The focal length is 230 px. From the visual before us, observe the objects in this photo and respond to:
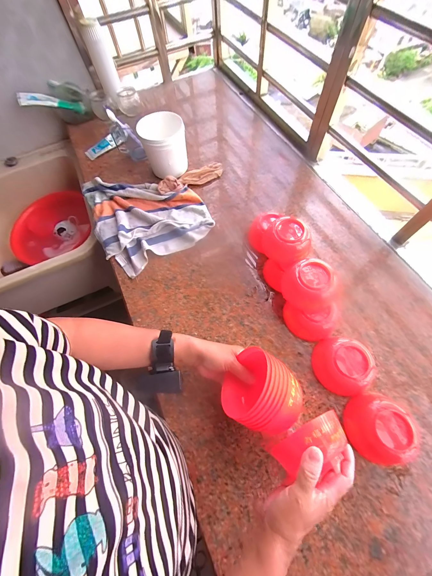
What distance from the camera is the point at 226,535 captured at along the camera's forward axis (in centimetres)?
36.0

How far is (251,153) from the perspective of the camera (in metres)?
0.760

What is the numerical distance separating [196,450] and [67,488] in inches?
11.61

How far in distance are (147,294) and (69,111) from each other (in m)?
0.732

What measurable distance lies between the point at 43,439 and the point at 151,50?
5.074 feet

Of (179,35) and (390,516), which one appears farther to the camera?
(179,35)

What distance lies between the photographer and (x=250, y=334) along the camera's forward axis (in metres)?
0.492

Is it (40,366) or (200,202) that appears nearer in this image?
(40,366)

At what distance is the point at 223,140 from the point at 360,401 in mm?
817

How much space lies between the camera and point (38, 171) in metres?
0.889

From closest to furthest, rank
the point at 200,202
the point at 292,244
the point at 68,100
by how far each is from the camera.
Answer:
1. the point at 292,244
2. the point at 200,202
3. the point at 68,100

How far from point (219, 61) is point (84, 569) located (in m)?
1.446

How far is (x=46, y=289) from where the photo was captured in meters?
0.763

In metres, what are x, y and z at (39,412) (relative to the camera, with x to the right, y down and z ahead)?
(-0.145, 0.102, 0.191)

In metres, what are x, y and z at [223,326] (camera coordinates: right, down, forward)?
(0.016, 0.082, 0.502)

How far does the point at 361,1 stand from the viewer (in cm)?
44.5

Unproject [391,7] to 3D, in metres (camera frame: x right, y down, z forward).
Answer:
(0.336, -0.538, 0.448)

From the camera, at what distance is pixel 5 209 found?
0.934 metres

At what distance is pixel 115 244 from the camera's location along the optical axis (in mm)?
596

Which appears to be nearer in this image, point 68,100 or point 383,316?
point 383,316

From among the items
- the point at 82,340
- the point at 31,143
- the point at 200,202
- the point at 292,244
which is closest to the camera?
the point at 82,340

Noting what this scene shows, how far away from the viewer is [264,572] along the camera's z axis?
10.04 inches

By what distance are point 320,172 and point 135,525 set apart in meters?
0.894
